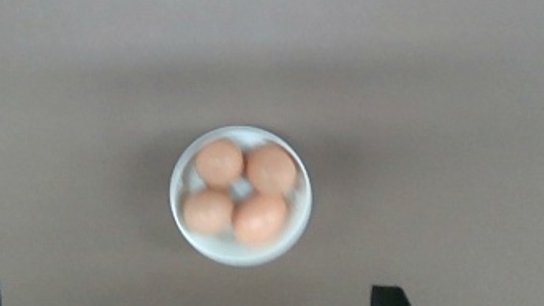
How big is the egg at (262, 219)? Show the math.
Physical span ~ 4.6 cm
Edge pixels: (232, 219), (285, 219)
Span in pixels = 285 - 232 = 53 px
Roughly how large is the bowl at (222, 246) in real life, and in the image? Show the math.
Physical span ~ 12.3 cm
Edge pixels: (170, 196), (311, 196)
Span in pixels = 311 - 170 = 141 px
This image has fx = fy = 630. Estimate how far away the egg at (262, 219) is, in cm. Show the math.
Depth = focal length * physical span / span in pixels = 630 * 4.6 / 53 = 54.7 cm
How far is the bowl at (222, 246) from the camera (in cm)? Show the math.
Depth = focal length * physical span / span in pixels = 630 * 12.3 / 141 = 55.0 cm
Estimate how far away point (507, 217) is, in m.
0.59
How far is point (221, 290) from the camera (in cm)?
59.9
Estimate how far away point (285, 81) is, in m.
0.57
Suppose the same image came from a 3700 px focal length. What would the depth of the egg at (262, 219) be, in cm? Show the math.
Depth = focal length * physical span / span in pixels = 3700 * 4.6 / 53 = 321.1 cm
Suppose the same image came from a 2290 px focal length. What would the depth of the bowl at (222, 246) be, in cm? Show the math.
Depth = focal length * physical span / span in pixels = 2290 * 12.3 / 141 = 199.8 cm
